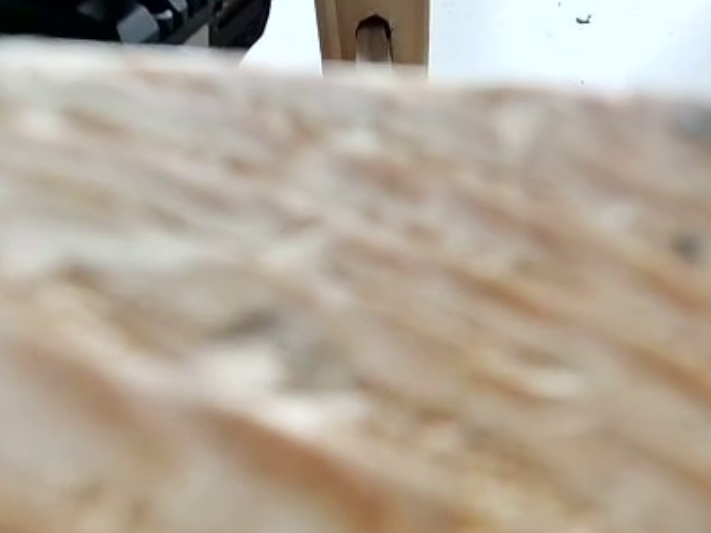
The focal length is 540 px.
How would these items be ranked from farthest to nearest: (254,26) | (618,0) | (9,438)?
(618,0) > (254,26) > (9,438)

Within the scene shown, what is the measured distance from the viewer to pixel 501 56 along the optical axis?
381 mm

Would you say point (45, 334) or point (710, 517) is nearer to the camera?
point (45, 334)

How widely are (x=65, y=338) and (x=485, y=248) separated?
8.8 cm

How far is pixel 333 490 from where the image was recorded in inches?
2.64

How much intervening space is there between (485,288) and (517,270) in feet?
0.051

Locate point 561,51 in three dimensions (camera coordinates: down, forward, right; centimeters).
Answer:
(-15.4, 38.9, 14.8)

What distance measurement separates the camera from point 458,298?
110mm

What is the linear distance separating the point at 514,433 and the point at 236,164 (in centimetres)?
7.3

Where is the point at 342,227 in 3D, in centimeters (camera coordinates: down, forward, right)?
(-0.8, 11.1, -0.3)

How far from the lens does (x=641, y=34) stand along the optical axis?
15.93 inches

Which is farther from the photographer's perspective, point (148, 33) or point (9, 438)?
point (148, 33)

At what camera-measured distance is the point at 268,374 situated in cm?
7.8

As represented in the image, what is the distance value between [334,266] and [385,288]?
0.033ft

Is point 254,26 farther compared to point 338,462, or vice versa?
point 254,26

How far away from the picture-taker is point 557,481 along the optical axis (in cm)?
8.2

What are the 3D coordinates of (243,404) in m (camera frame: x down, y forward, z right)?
(0.019, 0.073, -0.015)

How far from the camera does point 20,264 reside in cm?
8.7

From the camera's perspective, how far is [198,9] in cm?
16.0

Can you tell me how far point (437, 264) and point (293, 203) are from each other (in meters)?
0.032

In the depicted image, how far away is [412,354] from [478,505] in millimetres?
27

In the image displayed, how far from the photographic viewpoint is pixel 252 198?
10.7 centimetres

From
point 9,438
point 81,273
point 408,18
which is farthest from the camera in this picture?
point 408,18
